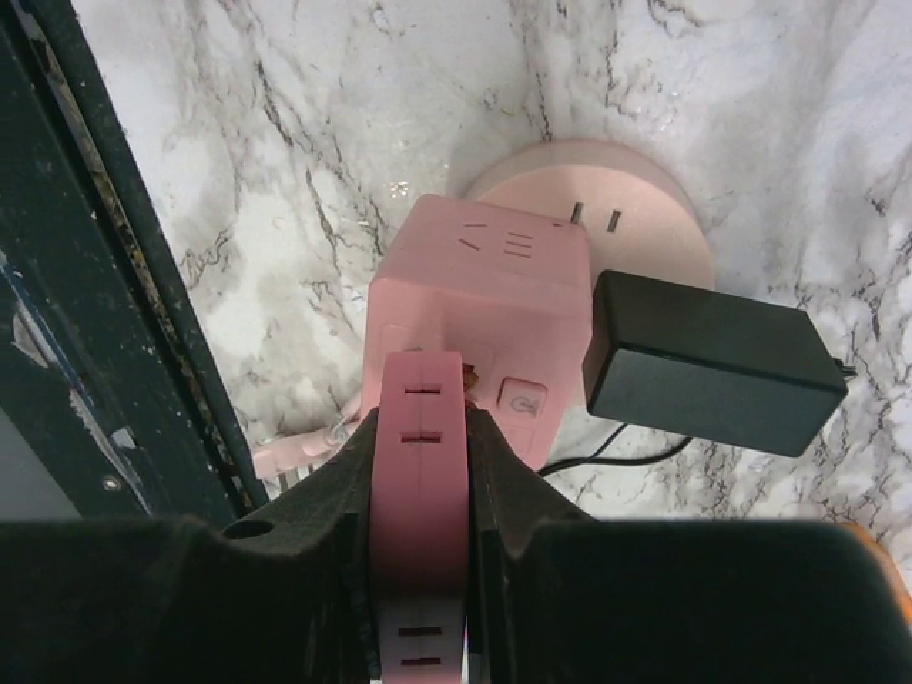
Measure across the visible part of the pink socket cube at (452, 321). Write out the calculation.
Real size ≈ 5.7 cm
Edge pixels: (370, 302), (585, 353)
Size in the image = sqrt((585 - 370)^2 + (353 - 302)^2) = 221 px
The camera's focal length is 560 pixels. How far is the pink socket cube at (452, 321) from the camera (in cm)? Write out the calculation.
Depth = focal length * real size / size in the image = 560 * 5.7 / 221 = 14.4 cm
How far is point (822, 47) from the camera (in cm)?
17.2
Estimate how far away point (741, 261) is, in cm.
21.6
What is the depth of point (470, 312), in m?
0.143
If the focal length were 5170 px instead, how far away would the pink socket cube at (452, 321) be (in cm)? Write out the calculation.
Depth = focal length * real size / size in the image = 5170 * 5.7 / 221 = 133.3 cm
